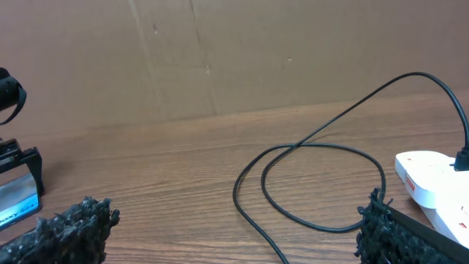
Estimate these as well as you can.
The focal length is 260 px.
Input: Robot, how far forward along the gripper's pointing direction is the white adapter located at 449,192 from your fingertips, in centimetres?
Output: 13.5 cm.
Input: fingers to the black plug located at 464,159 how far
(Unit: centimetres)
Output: 28.3 cm.
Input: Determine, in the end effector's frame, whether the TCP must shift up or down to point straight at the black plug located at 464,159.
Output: Down.
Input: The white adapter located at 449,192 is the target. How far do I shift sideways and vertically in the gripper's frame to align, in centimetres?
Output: Right: 21.1 cm / down: 10.5 cm.
